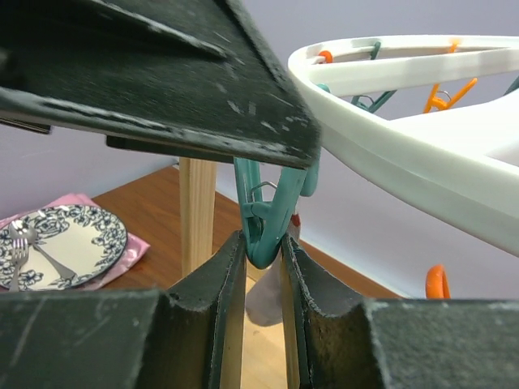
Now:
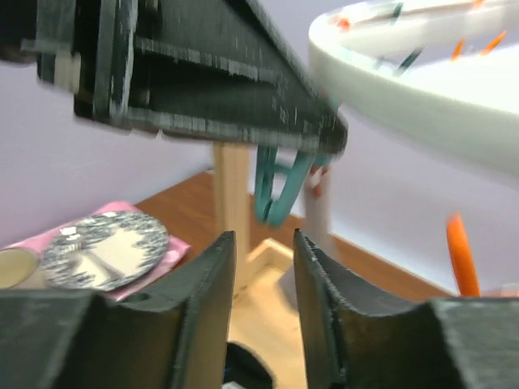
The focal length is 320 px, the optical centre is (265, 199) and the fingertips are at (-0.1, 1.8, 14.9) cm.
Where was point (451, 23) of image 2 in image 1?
[429, 66]
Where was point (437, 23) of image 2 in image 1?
[415, 65]
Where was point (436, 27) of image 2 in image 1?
[414, 69]
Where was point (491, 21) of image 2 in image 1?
[467, 67]
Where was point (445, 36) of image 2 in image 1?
[423, 79]
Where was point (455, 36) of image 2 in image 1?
[432, 79]
